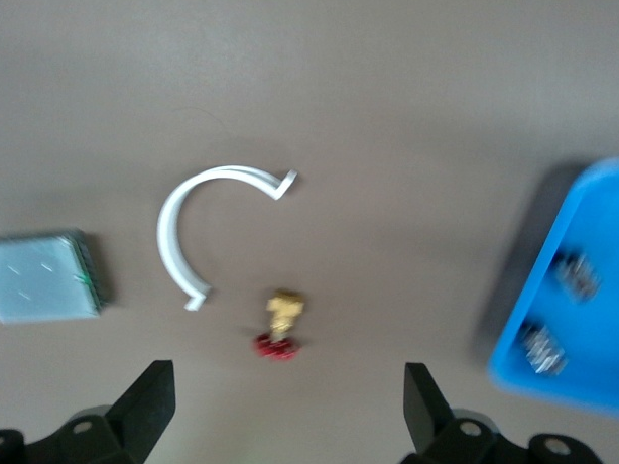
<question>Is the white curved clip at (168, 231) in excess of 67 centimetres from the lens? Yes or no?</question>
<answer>no</answer>
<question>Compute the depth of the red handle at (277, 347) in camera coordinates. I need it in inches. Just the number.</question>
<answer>17.7</answer>
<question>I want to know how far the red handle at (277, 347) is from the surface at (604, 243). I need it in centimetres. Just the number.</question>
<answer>37.0</answer>
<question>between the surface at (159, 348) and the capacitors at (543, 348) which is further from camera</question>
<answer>surface at (159, 348)</answer>
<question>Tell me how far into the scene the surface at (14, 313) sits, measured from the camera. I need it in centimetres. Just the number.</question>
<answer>46.1</answer>
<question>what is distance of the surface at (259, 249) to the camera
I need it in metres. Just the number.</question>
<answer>0.445</answer>
